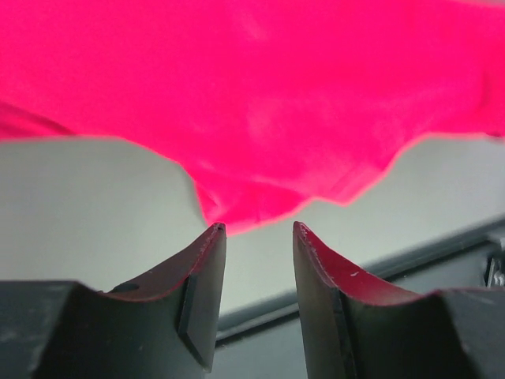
- Locate the t-shirt with one point. If something is missing from the image, reply "absent".
- <260, 103>
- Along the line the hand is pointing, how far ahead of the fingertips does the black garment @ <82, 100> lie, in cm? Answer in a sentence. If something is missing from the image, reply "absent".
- absent
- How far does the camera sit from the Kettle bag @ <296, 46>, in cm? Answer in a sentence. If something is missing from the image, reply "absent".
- absent
